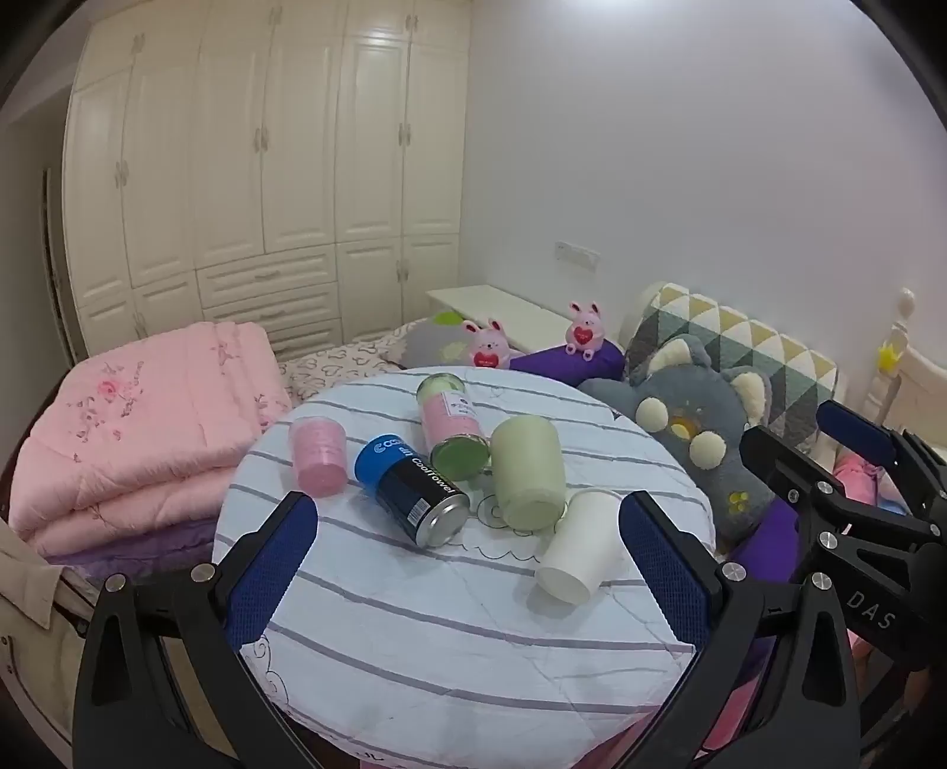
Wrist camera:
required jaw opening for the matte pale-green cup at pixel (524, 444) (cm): 7.1
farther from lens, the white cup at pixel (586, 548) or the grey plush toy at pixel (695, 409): grey plush toy
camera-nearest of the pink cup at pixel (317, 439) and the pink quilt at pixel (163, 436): pink cup
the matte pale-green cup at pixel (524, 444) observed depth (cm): 36.2
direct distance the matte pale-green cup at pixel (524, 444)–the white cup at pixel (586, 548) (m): 0.129
